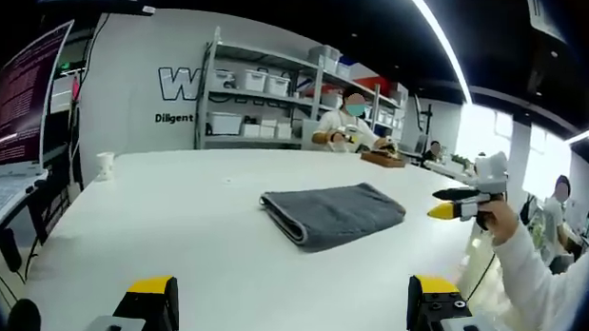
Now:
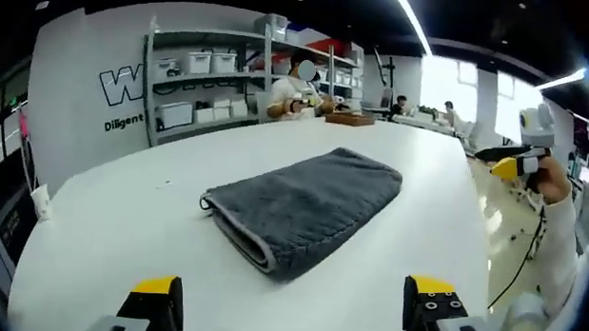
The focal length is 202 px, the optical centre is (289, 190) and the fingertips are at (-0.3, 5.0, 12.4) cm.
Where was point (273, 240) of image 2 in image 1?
[308, 226]
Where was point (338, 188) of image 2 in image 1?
[356, 209]
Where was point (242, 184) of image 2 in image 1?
[291, 193]
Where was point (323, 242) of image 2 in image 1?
[339, 235]
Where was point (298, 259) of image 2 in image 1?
[322, 239]
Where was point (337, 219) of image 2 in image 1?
[350, 226]
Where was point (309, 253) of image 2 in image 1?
[329, 238]
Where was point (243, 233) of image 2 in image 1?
[289, 220]
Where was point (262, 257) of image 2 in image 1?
[299, 234]
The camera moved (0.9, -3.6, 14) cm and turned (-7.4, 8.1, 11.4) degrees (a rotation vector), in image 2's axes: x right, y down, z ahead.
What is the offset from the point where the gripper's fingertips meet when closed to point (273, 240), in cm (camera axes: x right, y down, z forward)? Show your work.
In image 1: (308, 226)
Lens distortion: small
Without the rotation = (308, 226) rotated by (7.4, -8.1, -11.4) degrees = (284, 198)
Disparity in y = 198 - 240 = -42 px
Pixels from centre = 198 - 190 = 8 px
Depth = (focal length * move down - pixels from centre * move ahead) / disparity = (202 * (-3.6) - 8 * 14) / (-42) = (-727.2 - 112) / (-42) = -839.2 / (-42) = 20.0 cm
Right of the camera = (x - centre x) * depth / focal length = (273 - 289) * 20.0 / 202 = -1.6 cm
Down from the camera = (y - centre y) * depth / focal length = (240 - 190) * 20.0 / 202 = 5.0 cm
Offset = (right, down, depth) - fingertips = (-1.6, 5.0, 20.0) - (-0.3, 5.0, 12.4) = (-1.3, 0.0, 7.6) cm
Between the fingers? no
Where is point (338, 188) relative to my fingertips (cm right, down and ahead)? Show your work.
In image 1: (356, 209)
Lens distortion: too large to triangulate
Depth ~ 30.1 cm
Right of the camera = (x - centre x) * depth / focal length = (338 - 289) * 30.1 / 202 = 7.3 cm
Down from the camera = (y - centre y) * depth / focal length = (188 - 190) * 30.1 / 202 = -0.3 cm
Offset = (right, down, depth) - fingertips = (7.3, -0.3, 30.1) - (-0.3, 5.0, 12.4) = (7.6, -5.3, 17.7) cm
Between the fingers? no
